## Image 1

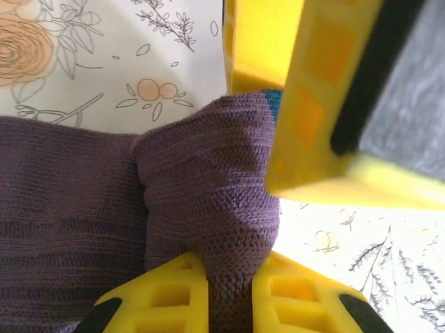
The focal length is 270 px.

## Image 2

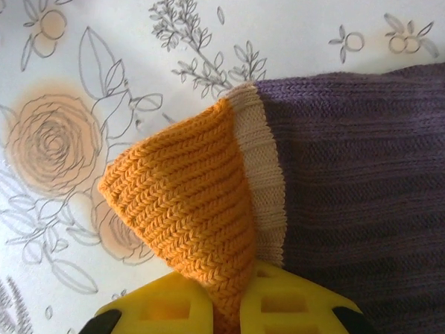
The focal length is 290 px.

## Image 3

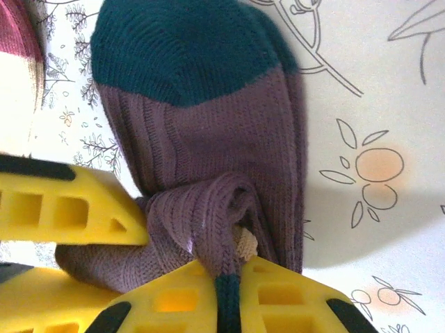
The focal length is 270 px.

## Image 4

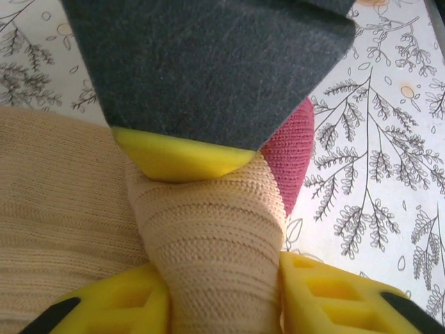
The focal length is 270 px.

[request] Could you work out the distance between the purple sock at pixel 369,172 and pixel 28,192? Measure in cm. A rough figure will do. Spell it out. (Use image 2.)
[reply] Twelve centimetres
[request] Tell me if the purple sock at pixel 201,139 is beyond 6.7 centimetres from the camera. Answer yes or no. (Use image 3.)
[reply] Yes
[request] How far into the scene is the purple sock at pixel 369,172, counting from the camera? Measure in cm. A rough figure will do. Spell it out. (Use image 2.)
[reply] Eight centimetres
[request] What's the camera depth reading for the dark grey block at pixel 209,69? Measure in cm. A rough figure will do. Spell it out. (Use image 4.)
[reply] Five centimetres
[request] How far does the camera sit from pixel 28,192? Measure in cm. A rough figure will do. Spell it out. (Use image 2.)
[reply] Eleven centimetres
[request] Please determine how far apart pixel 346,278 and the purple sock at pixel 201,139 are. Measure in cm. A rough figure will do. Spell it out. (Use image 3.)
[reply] Seven centimetres
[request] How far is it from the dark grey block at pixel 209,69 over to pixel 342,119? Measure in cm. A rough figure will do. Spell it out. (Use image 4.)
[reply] Twelve centimetres
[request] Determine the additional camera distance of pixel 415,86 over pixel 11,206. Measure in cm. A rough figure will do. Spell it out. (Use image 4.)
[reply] Eight centimetres
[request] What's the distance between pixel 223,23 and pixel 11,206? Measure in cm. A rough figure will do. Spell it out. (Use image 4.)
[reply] Ten centimetres
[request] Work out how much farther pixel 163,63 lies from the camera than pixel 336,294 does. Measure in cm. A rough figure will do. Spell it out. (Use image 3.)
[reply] Three centimetres
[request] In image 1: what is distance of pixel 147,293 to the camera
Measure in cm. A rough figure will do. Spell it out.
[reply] Seven centimetres
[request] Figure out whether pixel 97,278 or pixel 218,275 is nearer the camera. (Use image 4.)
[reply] Pixel 218,275
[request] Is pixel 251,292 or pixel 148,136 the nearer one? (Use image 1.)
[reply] Pixel 251,292
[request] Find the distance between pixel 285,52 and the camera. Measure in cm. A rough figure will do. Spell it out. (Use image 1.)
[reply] Nine centimetres
